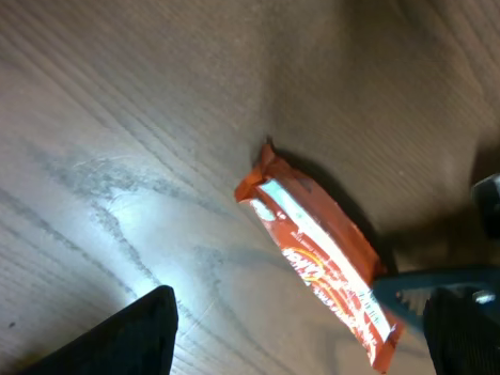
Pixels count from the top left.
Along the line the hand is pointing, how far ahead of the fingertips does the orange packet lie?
approx. 4.4 in
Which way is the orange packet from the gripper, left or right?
right
